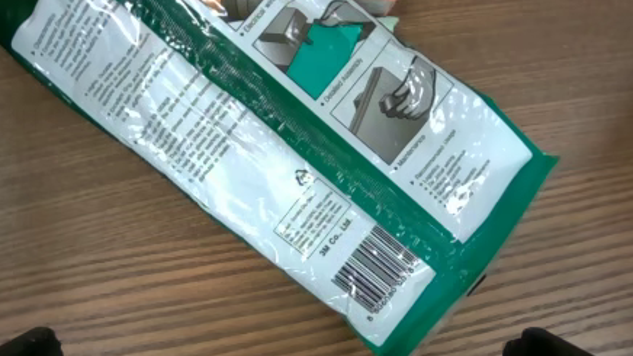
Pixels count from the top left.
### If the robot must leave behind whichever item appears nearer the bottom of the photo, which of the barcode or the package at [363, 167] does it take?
the package

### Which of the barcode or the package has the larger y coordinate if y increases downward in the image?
the barcode

